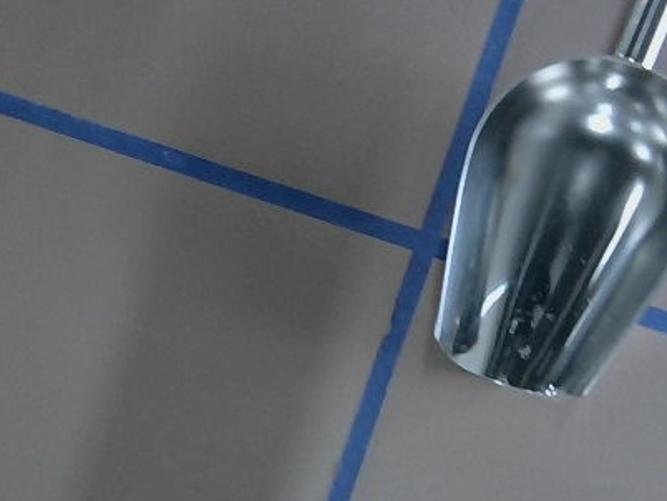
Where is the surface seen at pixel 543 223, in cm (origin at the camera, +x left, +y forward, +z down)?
(-8.8, 31.5, -1.1)

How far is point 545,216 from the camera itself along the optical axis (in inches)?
12.39

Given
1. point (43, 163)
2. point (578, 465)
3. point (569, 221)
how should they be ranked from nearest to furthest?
1. point (569, 221)
2. point (578, 465)
3. point (43, 163)

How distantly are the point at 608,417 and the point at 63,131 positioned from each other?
278 millimetres

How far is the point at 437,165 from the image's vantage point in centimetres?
34.3

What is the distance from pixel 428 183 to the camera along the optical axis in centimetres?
34.4

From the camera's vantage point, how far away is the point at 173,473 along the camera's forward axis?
0.359 m

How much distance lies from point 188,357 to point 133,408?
0.034 m

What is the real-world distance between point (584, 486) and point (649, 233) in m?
0.120

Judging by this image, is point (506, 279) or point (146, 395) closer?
point (506, 279)

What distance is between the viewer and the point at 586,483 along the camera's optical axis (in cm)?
33.9

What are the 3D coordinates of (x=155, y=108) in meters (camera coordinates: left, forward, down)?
(0.081, 0.356, -0.065)

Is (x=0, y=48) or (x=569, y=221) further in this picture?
(x=0, y=48)

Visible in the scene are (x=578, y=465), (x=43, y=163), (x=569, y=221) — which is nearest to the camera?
(x=569, y=221)

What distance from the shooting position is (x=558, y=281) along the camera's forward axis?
1.033 feet

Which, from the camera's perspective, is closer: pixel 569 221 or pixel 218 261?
pixel 569 221

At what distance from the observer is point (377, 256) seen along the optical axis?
0.347 metres

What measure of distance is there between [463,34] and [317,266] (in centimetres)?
12.4

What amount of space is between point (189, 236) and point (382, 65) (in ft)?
0.383

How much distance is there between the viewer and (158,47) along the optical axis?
13.99 inches

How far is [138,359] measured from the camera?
35.9 centimetres

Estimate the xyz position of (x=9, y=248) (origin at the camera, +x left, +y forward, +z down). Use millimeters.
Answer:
(147, 364, -1)

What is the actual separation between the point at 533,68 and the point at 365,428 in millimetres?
179
